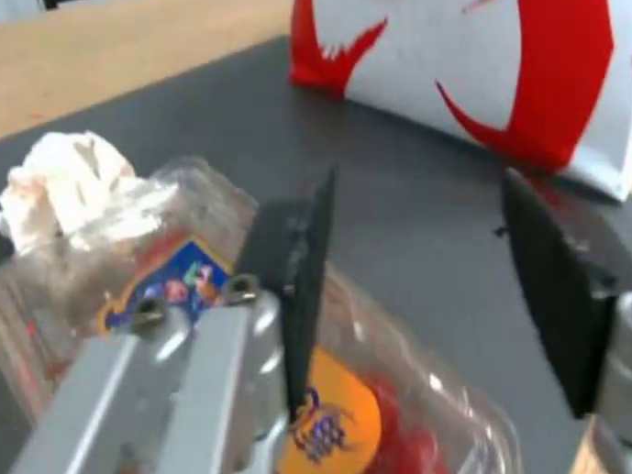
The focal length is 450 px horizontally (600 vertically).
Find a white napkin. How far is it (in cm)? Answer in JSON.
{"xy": [64, 182], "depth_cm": 22.7}
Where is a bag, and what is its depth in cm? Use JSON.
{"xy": [495, 8], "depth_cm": 25.4}
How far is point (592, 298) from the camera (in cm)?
8.5
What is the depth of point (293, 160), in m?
0.321
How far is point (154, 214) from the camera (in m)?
0.229
